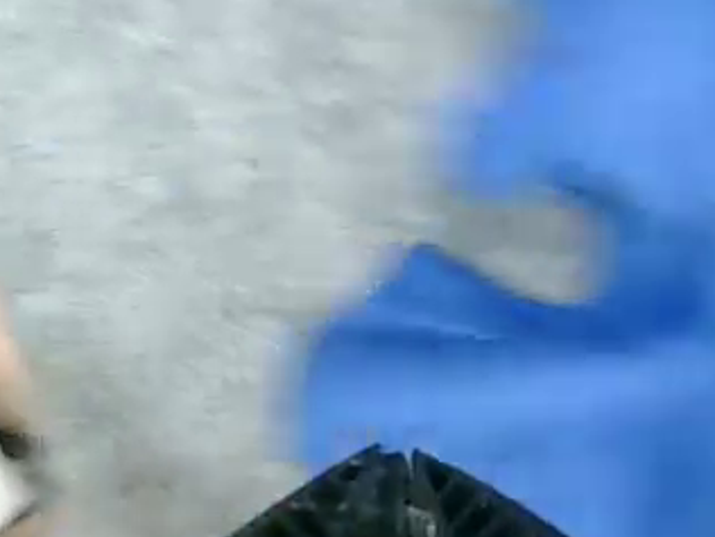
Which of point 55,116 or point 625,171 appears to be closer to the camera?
point 625,171

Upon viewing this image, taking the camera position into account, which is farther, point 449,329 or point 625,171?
point 449,329

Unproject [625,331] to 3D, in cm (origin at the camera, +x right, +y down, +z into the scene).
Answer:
(4.8, 1.1, 18.2)

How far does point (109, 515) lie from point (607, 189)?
0.139 meters

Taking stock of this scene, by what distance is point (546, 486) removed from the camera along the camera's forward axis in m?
0.201

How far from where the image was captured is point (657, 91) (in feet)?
0.532

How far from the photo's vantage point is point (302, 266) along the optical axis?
19.6cm

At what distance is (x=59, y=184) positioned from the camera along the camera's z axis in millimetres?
204

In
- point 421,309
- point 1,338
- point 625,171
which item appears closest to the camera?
point 625,171

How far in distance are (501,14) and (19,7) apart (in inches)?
3.34

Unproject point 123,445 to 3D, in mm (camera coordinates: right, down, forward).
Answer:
(-51, 39, 229)

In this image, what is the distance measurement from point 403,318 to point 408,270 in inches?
0.40

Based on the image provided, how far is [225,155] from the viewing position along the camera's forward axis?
0.191 meters

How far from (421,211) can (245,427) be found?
0.065 m

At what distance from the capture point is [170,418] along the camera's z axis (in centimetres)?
22.2

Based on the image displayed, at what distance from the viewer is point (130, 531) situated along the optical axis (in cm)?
24.0

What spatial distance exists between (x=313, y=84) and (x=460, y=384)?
6.2 centimetres

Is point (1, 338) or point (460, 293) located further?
point (1, 338)

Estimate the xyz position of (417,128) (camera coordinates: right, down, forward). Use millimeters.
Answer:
(10, -24, 177)

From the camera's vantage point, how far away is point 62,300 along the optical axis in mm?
216

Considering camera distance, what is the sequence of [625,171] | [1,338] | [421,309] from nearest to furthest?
[625,171]
[421,309]
[1,338]

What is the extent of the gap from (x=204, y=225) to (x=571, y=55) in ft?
0.249

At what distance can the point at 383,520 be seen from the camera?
0.399 feet
